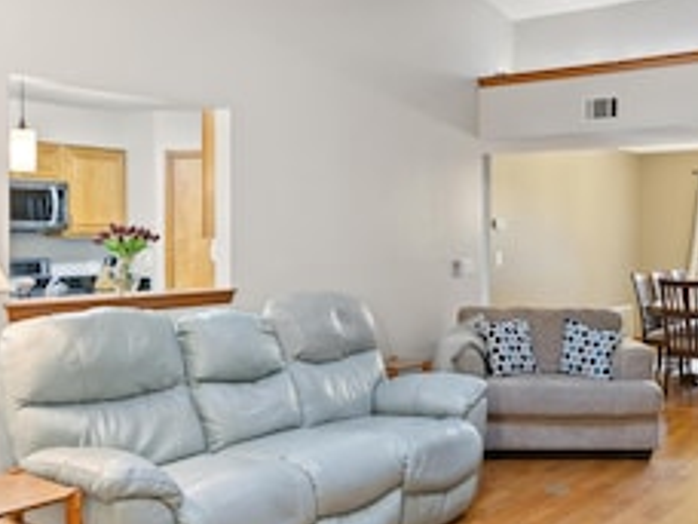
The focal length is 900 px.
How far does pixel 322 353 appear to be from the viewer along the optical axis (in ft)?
14.6

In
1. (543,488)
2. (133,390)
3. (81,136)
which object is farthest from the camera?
(81,136)

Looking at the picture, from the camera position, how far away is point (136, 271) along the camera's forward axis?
7.24 meters

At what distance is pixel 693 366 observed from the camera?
28.4 feet

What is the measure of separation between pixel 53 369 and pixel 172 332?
0.59 m

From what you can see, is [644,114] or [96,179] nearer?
[644,114]

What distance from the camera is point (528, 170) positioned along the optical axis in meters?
8.60

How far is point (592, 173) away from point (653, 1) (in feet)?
10.6

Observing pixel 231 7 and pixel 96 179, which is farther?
pixel 96 179

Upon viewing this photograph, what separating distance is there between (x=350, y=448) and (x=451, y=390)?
38.6 inches

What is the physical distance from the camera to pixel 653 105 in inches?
230

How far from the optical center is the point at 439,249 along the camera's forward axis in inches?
245

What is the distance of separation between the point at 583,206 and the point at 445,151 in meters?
3.66

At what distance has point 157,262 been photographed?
24.5ft

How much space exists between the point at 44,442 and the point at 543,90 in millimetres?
4373

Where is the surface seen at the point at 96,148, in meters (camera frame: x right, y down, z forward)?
(-2.02, -0.91, 7.41)

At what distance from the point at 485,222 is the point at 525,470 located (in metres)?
2.20

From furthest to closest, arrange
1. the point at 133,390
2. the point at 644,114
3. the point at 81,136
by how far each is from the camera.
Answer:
the point at 81,136 > the point at 644,114 > the point at 133,390

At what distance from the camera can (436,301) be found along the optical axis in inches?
244

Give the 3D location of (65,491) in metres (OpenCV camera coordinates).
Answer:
(-0.87, 0.72, 2.83)

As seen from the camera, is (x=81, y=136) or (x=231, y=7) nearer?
(x=231, y=7)

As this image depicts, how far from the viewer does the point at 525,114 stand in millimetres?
6471

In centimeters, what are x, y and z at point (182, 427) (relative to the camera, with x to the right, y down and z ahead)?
(-66, 67, 365)
